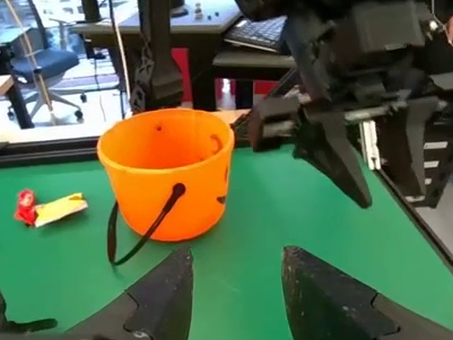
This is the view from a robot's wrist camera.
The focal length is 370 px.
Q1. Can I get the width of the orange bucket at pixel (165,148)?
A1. 5.9 in, roughly.

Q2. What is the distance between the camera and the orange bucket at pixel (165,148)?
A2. The camera is 22.5 in from the orange bucket at pixel (165,148).

